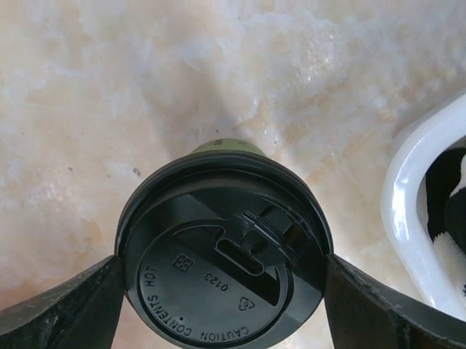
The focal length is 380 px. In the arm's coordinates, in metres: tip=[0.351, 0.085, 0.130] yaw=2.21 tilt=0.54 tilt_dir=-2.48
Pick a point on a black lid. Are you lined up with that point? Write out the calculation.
Black lid: pixel (224, 244)
Where the gripper would land: (223, 262)
Gap right in the image ≈ 0.000 m
Gap up in the image ≈ 0.012 m
Image right, in the arm's axes = (cos(yaw), sin(yaw)) = (cos(2.21), sin(2.21)) = (-0.597, 0.803)
Image up, in the arm's axes = (-sin(yaw), cos(yaw)) = (-0.803, -0.597)
Move = gap right × image right + gap up × image up = 0.000 × (-0.597, 0.803) + 0.012 × (-0.803, -0.597) = (-0.010, -0.007) m
Target = tip + move = (0.351, 0.085) + (-0.010, -0.007) = (0.341, 0.078) m
Distance to move = √((-0.010)² + (-0.007)²) = 0.012 m
Lined up (within 0.02 m)? 0.012 < 0.02, so yes
